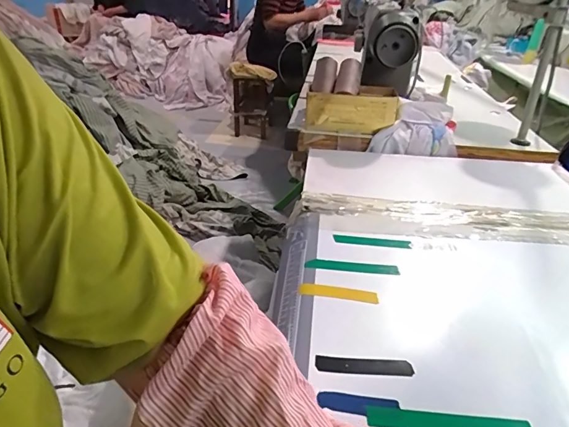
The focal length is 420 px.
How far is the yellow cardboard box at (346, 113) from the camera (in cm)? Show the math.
Opposite edges: (305, 111), (396, 116)
Real span ≈ 18.2 cm
Span in the image = √((396 - 305)² + (116 - 111)²) = 91 px
Depth = focal length · real span / span in the image = 420 · 18.2 / 91 = 84.0 cm
